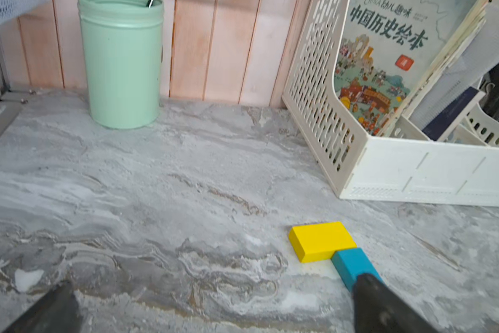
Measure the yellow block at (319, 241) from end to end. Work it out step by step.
Physical size ≈ 6.3 cm
Edge pixels: (292, 245), (351, 238)
Size in pixels = √((351 − 292)² + (245 − 238)²) = 59 px
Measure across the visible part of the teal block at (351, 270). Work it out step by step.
Physical size ≈ 3.2 cm
Edge pixels: (341, 277), (369, 260)
Size in pixels = √((369 − 341)² + (277 − 260)²) = 33 px
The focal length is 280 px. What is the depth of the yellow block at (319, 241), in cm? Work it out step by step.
Depth = focal length × physical size / size in pixels = 280 × 6.3 / 59 = 29.9 cm
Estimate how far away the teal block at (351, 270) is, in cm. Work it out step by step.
Depth = focal length × physical size / size in pixels = 280 × 3.2 / 33 = 27.2 cm
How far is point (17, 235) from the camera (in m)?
0.258
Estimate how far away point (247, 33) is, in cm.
48.8
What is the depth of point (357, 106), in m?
0.397
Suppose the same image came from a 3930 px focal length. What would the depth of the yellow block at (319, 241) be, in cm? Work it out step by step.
Depth = focal length × physical size / size in pixels = 3930 × 6.3 / 59 = 419.6 cm
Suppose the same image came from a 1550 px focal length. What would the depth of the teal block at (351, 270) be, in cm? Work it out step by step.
Depth = focal length × physical size / size in pixels = 1550 × 3.2 / 33 = 150.3 cm
